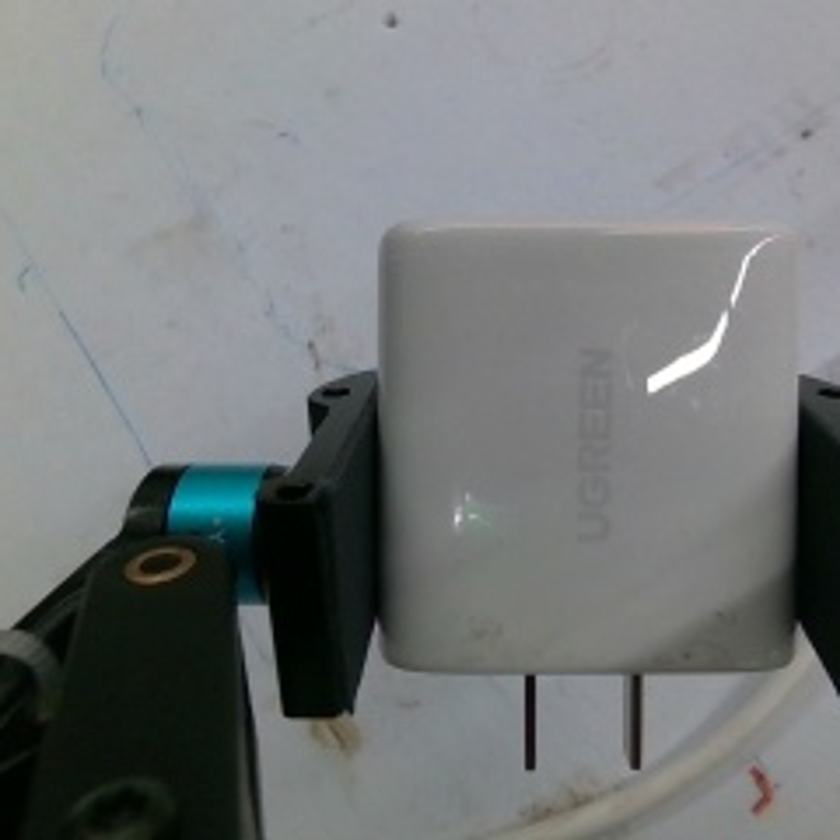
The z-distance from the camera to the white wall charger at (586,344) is 0.090 m.
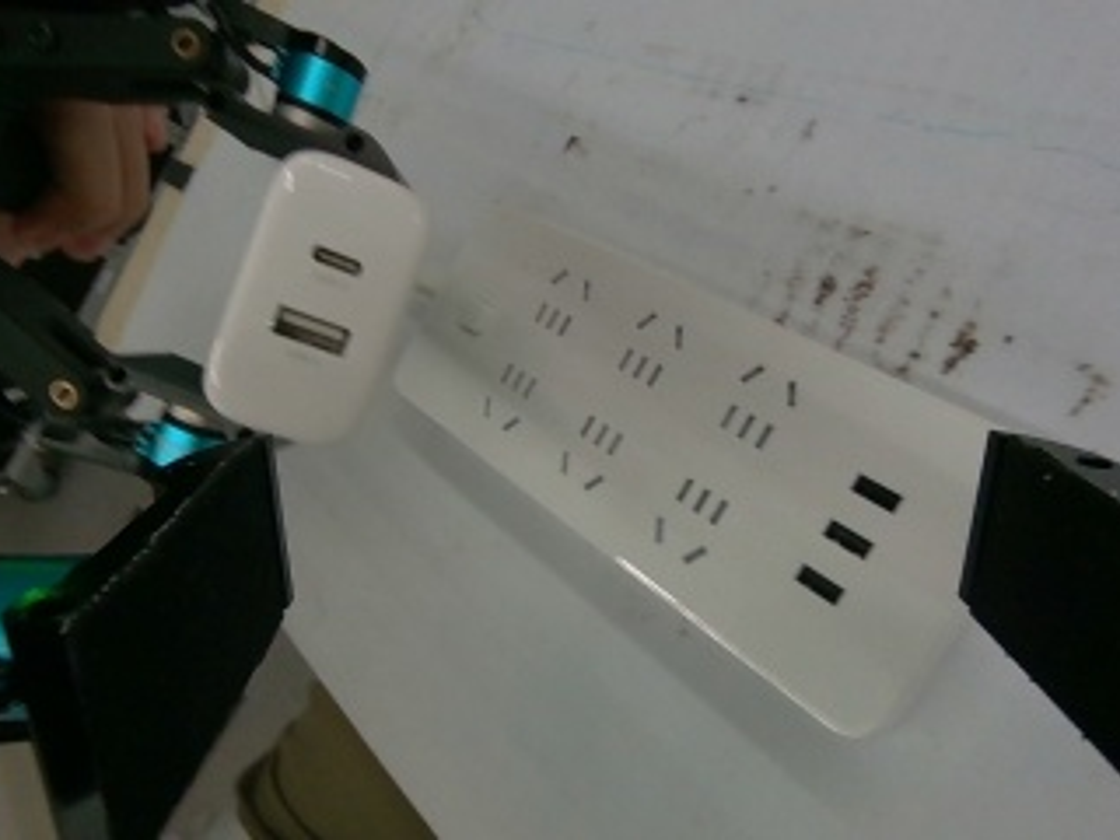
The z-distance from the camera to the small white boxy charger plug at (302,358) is 0.129 m.
